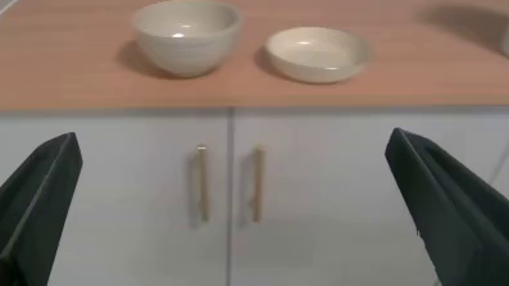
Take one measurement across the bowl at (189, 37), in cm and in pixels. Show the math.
True size ≈ 12.4 cm
Edge pixels: (138, 42), (237, 34)
Size in pixels = √((237 - 138)² + (42 - 34)²) = 99 px
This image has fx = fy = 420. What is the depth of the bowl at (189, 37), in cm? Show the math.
Depth = focal length · true size / size in pixels = 420 · 12.4 / 99 = 52.6 cm
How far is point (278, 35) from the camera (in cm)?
61.7
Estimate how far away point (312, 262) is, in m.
0.75
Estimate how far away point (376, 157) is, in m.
0.59
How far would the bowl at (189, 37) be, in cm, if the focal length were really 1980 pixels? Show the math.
Depth = focal length · true size / size in pixels = 1980 · 12.4 / 99 = 248.0 cm
